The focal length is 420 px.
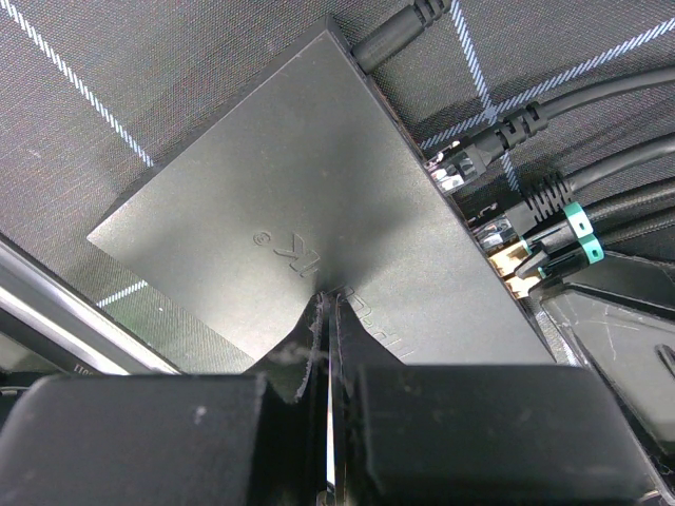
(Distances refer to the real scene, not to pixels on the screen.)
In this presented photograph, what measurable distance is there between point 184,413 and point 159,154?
12.9 centimetres

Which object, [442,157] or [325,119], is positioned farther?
[442,157]

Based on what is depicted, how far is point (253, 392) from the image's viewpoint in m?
0.03

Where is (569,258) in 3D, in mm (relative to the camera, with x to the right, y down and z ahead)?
(82, 1, 147)

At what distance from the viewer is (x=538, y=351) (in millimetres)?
166

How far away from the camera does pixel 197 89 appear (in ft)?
0.42

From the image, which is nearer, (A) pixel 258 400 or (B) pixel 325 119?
(A) pixel 258 400

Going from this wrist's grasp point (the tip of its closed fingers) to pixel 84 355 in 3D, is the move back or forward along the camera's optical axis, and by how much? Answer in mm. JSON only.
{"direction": "forward", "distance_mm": 58}

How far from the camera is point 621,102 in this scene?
13.1 cm

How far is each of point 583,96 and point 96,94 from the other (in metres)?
0.15

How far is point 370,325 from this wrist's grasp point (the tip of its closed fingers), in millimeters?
19

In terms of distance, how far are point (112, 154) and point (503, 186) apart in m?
0.14

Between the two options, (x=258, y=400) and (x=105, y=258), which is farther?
(x=105, y=258)

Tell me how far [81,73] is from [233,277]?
0.255 ft

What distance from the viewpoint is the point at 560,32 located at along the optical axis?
0.389ft

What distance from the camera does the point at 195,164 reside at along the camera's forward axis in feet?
0.38

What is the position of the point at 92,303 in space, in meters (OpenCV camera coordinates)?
(-0.111, 0.022, 0.185)

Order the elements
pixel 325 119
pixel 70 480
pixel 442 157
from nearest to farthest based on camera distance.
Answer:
pixel 70 480 → pixel 325 119 → pixel 442 157

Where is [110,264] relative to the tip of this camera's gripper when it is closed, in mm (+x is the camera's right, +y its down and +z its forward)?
(-92, -15, 22)

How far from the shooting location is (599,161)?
0.14m

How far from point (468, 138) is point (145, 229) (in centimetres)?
10.7

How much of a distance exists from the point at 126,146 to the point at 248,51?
54 mm

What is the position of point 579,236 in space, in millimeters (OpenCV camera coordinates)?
(82, -6, 140)

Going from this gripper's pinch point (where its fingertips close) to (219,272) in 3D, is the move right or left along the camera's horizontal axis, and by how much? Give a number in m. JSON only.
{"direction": "left", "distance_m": 0.037}

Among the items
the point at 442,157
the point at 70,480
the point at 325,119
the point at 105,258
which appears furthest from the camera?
the point at 105,258

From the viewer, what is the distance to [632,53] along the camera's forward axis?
122 millimetres

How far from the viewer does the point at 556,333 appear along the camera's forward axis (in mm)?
192
